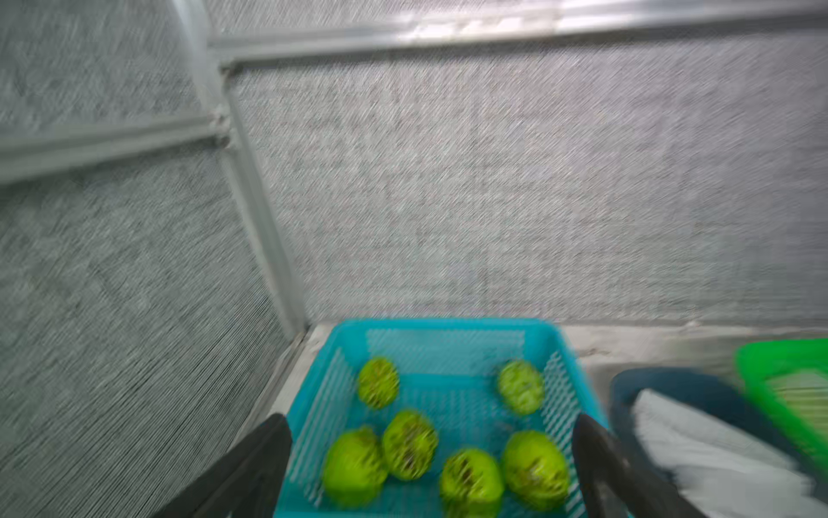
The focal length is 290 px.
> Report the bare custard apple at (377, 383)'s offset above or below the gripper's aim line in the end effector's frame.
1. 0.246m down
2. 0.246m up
1
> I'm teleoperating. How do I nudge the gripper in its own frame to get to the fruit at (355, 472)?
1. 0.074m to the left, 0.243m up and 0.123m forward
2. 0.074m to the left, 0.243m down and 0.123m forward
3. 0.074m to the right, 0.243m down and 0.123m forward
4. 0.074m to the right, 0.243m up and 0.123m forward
2
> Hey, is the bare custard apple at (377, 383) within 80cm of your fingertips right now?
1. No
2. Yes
2
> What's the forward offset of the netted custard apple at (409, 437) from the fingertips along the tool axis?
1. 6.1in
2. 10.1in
1
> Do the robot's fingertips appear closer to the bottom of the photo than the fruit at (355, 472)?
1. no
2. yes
1
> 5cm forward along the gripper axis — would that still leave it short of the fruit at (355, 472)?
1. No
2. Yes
2
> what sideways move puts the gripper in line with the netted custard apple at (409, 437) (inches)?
0.6in to the left
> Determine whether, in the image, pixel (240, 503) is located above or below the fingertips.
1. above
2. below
2
